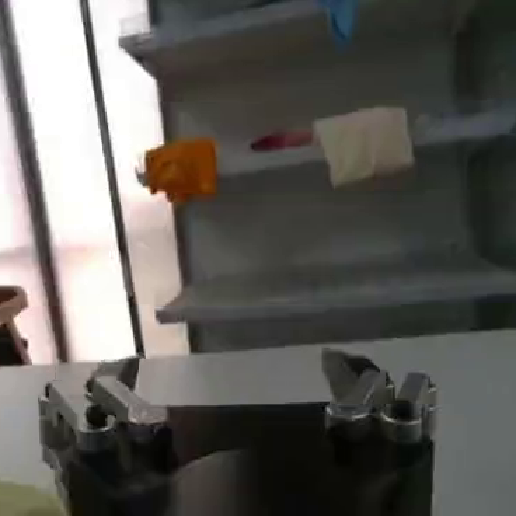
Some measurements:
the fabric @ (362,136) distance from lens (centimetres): 106
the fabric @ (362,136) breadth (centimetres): 19
